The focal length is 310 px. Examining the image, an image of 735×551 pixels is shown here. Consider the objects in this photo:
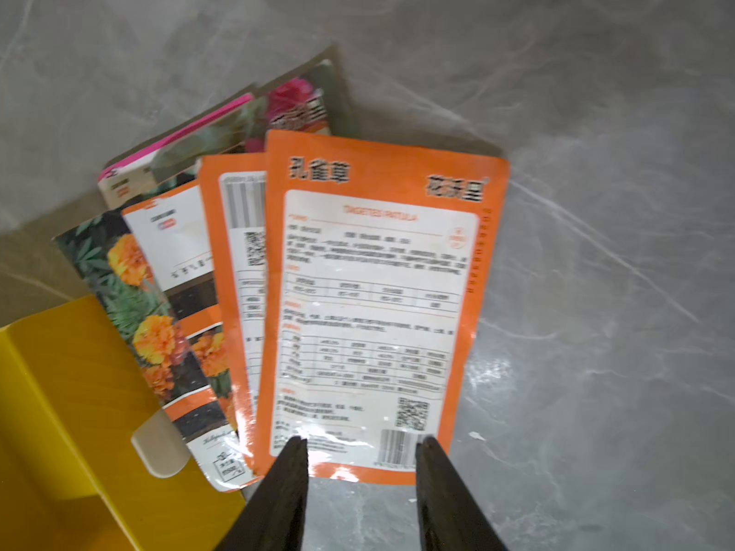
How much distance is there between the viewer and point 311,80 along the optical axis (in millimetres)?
148

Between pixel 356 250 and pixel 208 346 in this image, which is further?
pixel 208 346

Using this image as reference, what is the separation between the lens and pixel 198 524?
19.1 centimetres

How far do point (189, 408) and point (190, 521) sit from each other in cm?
6.5

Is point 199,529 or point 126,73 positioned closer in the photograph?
point 126,73

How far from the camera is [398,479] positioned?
0.185 metres

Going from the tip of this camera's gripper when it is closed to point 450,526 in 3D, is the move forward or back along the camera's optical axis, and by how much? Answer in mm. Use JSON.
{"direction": "back", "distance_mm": 34}

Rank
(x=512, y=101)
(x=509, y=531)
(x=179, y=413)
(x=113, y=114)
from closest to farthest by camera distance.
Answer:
(x=512, y=101), (x=113, y=114), (x=179, y=413), (x=509, y=531)

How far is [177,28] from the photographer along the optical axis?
0.500ft

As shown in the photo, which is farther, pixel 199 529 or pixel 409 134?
pixel 199 529

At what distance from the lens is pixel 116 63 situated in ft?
0.526

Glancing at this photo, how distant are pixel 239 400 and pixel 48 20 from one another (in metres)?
0.220

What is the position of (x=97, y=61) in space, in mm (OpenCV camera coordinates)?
(-147, -108, 161)

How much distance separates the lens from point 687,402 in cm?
17.5

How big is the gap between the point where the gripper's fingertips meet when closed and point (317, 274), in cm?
8.4

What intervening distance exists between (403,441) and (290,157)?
0.156 meters

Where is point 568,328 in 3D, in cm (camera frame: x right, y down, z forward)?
(10.7, 2.7, 17.1)

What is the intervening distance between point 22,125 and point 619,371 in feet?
1.207

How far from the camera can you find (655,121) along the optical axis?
0.461 feet

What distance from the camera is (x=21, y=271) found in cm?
20.6

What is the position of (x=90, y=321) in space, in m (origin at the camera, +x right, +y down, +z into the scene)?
(-0.159, 0.024, 0.169)

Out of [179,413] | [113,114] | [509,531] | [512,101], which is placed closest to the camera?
[512,101]

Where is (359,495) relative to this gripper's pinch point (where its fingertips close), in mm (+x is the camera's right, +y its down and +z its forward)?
(-2, 98, 129)

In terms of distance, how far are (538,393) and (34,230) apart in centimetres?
33.3

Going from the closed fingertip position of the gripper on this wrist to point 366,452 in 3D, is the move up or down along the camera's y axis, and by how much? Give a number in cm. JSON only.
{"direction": "down", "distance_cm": 4.6}

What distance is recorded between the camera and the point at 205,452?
197 millimetres

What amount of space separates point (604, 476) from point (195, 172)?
11.33 inches
